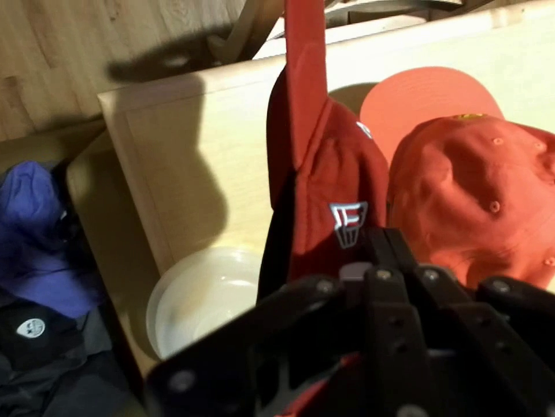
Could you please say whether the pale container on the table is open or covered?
Open
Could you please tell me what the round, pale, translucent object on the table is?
A bowl
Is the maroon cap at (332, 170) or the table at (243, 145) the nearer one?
Of the two, the maroon cap at (332, 170) and the table at (243, 145), the one nearest the camera is the maroon cap.
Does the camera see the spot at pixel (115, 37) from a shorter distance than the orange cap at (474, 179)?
No.
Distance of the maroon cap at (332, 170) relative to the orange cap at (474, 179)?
distance from the orange cap at (474, 179) to the maroon cap at (332, 170) is roughly 21.4 cm
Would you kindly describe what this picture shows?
A black gripper is at a red cap above a light wooden table, with an orange-red cap and a pale bowl nearby and dark and blue fabric items off to the left.
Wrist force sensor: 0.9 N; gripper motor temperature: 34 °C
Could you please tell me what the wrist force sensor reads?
The wrist force sensor reads 0.9 N.
